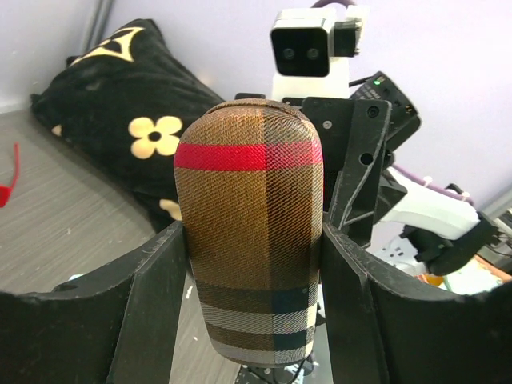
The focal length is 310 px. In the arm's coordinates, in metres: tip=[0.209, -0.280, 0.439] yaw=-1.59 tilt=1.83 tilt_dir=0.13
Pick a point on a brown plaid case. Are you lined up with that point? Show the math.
Brown plaid case: at (250, 167)
Going straight down, the gripper lands at: (251, 228)
Gap right in the picture ≈ -0.020 m
Gap up in the picture ≈ -0.012 m, after correcting for the viewing angle (in raw pixels, the point is above the landing spot)
Picture right, in the arm's axes = (cos(yaw), sin(yaw)) = (cos(-1.59), sin(-1.59)) = (-0.019, -1.000)
Picture up, in the arm's axes = (-sin(yaw), cos(yaw)) = (1.000, -0.019)
Move = gap right × picture right + gap up × picture up = -0.020 × (-0.019, -1.000) + (-0.012) × (1.000, -0.019) = (-0.012, 0.020) m
Target = tip + move = (0.209, -0.280) + (-0.012, 0.020) = (0.197, -0.260) m
Length of the move = √((-0.012)² + 0.020²) = 0.023 m
Lined up (within 0.02 m)? 0.023 ≥ 0.02, so no
